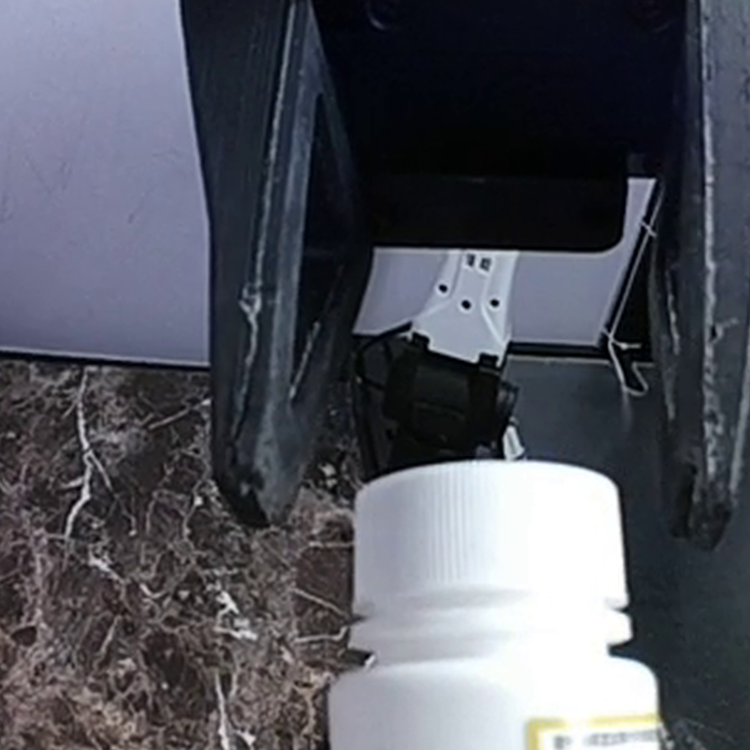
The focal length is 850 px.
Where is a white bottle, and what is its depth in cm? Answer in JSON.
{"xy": [495, 738], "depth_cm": 6.6}
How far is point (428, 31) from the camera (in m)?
0.131
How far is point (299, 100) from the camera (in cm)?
11.0
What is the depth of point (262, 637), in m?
0.501
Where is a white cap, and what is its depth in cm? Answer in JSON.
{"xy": [450, 530], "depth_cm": 7.8}
